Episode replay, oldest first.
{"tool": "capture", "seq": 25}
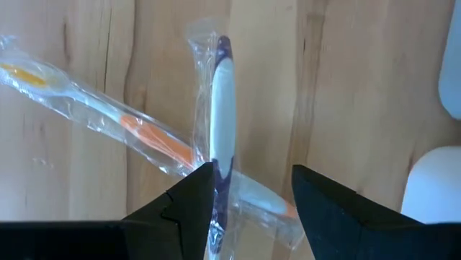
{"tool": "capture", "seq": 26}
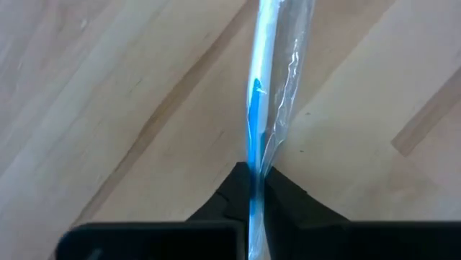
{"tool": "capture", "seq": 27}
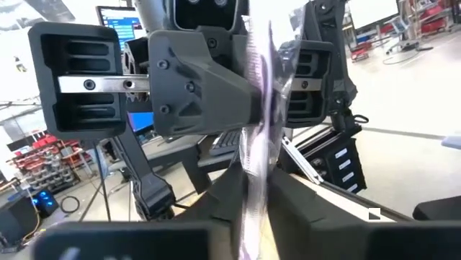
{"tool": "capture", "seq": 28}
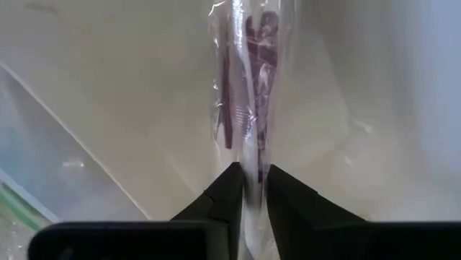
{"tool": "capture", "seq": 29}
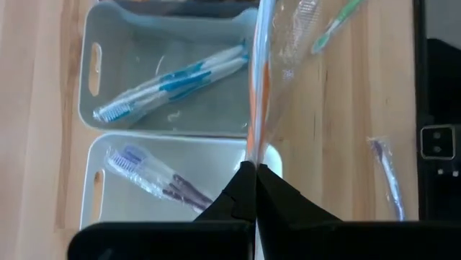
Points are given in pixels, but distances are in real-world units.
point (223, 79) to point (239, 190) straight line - 26.0 cm
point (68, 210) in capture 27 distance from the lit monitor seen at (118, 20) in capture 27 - 419.9 cm
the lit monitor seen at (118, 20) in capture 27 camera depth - 71.1 cm
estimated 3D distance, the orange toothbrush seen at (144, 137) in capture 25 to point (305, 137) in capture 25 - 9.5 cm
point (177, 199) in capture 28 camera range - 16.9 cm
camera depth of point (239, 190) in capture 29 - 7.7 cm
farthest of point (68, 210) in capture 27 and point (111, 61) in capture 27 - Point (68, 210) in capture 27
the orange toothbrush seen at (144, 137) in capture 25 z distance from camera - 13.6 cm
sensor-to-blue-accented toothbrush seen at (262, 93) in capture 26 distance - 9.1 cm
